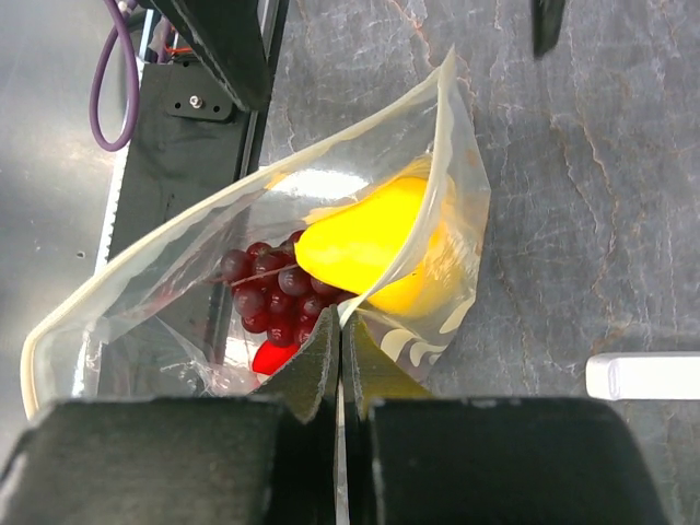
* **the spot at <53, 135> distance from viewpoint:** 432 millimetres
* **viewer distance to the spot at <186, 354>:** 387 millimetres
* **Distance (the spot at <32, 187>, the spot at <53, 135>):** 58 millimetres
